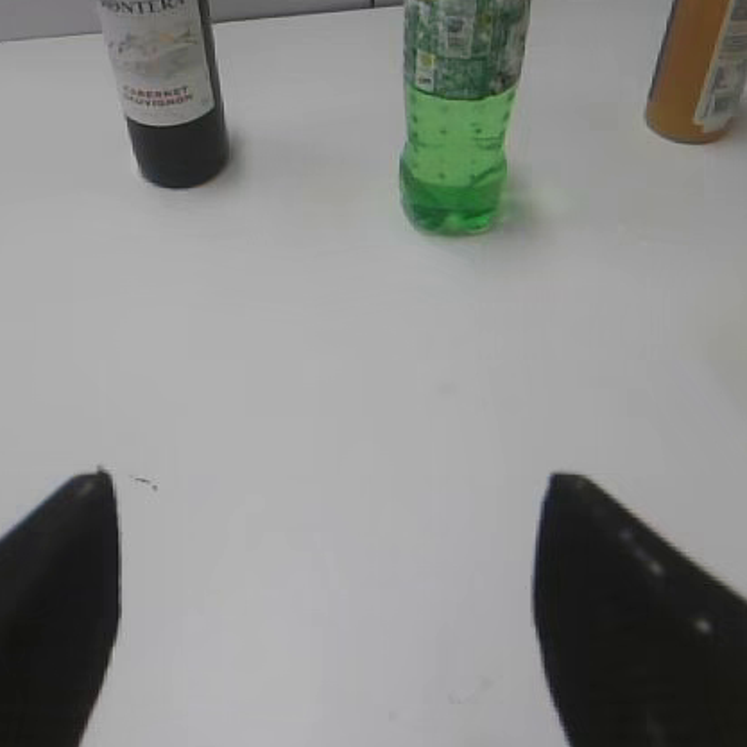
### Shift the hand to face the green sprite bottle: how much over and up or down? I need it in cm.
6.7 right / 2.7 up

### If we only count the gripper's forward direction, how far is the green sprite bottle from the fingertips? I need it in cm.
31.6

